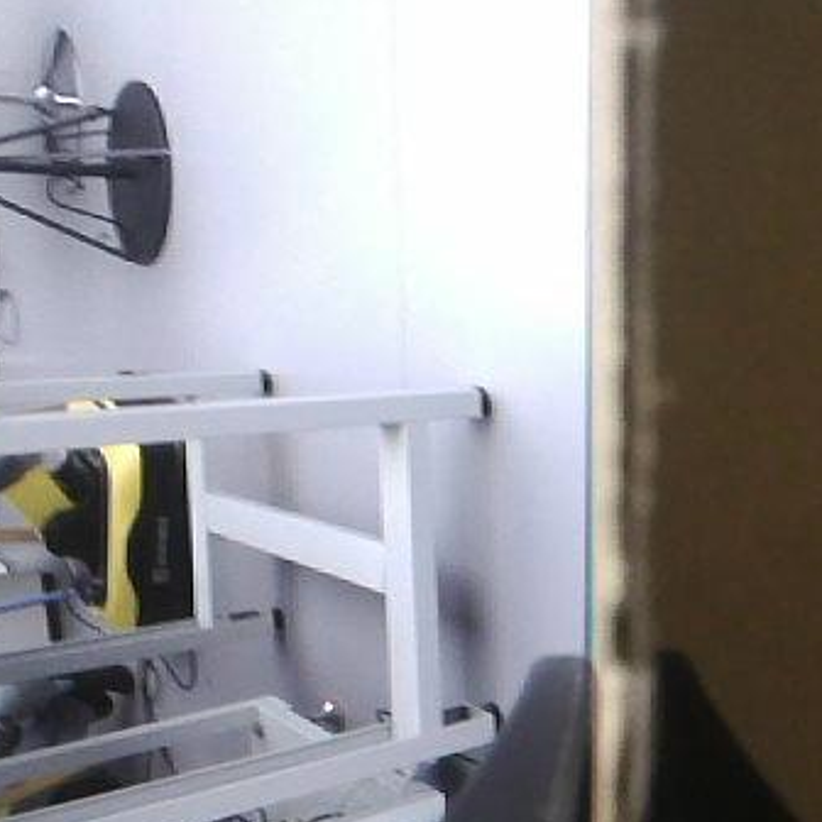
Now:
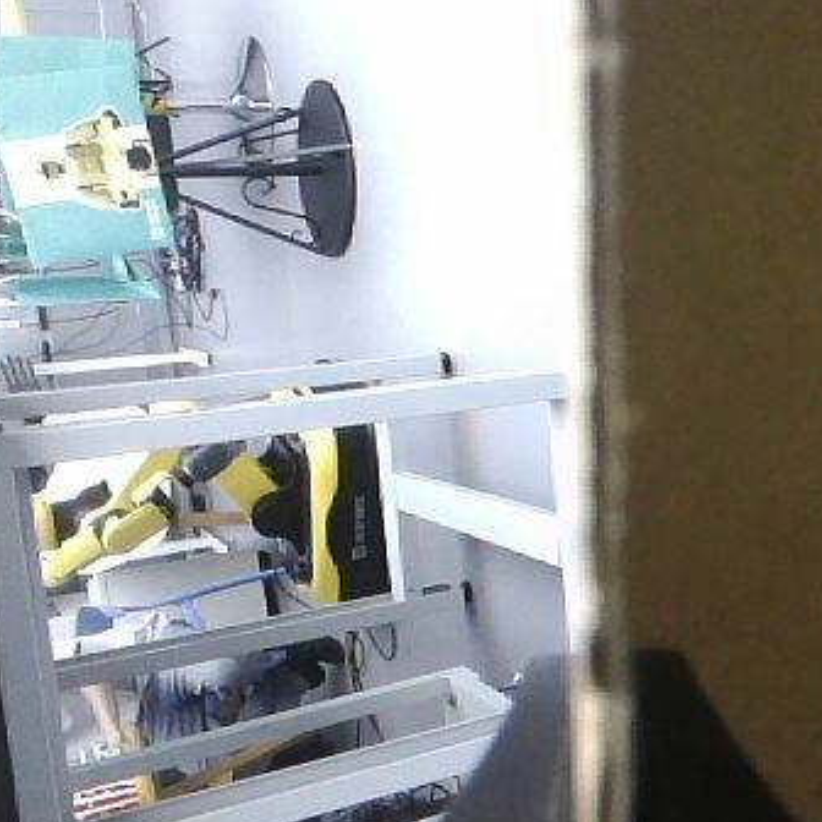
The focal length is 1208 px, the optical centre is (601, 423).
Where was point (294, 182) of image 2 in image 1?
[103, 184]
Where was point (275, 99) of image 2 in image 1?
[84, 96]
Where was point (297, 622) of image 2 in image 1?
[86, 649]
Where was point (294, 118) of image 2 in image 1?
[105, 118]
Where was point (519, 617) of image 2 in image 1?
[335, 646]
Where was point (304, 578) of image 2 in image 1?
[97, 601]
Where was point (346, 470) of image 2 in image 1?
[150, 489]
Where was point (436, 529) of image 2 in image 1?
[249, 553]
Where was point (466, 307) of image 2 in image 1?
[289, 325]
